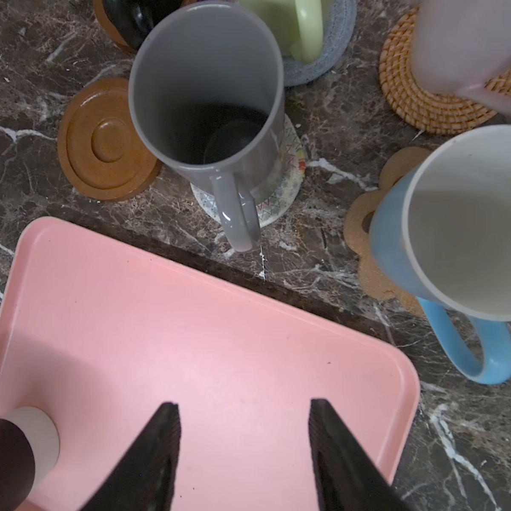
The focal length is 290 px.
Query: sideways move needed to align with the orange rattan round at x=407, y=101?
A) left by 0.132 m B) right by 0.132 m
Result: B)
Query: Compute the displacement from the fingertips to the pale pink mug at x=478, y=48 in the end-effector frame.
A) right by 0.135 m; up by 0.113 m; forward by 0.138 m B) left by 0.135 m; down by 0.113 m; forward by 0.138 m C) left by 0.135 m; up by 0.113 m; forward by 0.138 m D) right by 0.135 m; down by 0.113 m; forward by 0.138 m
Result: A)
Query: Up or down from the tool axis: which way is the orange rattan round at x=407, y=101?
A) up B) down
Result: A)
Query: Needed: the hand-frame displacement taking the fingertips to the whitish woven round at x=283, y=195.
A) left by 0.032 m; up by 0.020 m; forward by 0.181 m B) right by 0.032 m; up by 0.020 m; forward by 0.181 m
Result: B)
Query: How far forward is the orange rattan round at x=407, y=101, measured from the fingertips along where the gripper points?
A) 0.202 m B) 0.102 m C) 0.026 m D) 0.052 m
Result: A)
